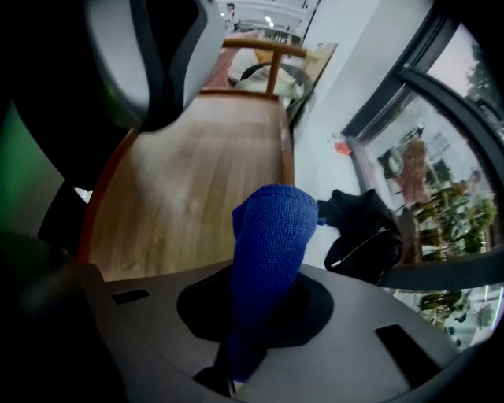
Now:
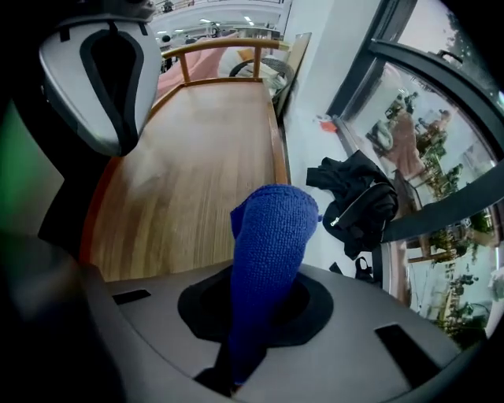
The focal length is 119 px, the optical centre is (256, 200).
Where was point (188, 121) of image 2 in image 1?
[178, 166]
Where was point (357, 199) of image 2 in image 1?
[362, 243]
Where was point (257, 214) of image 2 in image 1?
on the gripper
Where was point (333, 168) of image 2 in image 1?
[343, 204]
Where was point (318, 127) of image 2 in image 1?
[332, 148]
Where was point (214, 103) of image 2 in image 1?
[217, 133]
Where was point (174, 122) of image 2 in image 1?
[159, 162]
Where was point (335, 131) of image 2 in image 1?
[349, 155]
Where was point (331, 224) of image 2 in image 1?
[332, 265]
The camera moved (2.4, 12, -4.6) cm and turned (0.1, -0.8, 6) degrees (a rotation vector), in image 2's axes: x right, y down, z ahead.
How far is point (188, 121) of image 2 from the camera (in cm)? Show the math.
Match in image 1: (178, 166)
Lens distortion: too large to triangulate
Depth by eye ≈ 18.9 cm
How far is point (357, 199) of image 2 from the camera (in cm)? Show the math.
Match in image 1: (362, 243)
Lens distortion: too large to triangulate
Depth by eye ≈ 37.6 cm
